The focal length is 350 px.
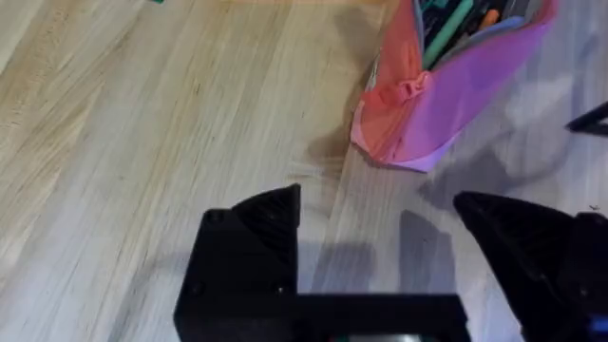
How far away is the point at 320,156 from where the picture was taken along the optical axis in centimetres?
30.3

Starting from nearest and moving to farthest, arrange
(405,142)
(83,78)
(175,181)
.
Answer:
(405,142) → (175,181) → (83,78)

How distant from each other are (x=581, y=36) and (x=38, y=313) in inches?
21.56

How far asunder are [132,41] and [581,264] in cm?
36.5

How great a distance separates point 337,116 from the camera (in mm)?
315

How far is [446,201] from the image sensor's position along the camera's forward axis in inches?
11.72

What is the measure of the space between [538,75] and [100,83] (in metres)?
0.41

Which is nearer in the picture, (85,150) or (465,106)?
(465,106)

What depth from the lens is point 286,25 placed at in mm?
338

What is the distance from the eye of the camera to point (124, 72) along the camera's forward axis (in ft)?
1.04

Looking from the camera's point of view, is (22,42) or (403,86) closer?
(403,86)

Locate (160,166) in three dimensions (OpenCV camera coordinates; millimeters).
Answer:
(-120, -7, 294)

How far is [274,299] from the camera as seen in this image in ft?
0.25

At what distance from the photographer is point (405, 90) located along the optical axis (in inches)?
8.98

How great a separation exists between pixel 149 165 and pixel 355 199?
0.582ft

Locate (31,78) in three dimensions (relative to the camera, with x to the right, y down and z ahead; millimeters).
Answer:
(-241, -86, 310)

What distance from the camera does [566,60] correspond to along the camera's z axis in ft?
1.12

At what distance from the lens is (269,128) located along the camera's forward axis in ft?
1.01

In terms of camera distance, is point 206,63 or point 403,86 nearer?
point 403,86

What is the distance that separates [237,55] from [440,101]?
0.619ft

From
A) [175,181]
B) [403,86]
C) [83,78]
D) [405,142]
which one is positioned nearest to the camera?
[403,86]

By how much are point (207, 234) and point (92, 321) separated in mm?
224

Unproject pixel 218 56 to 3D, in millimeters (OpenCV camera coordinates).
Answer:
(-78, -111, 325)
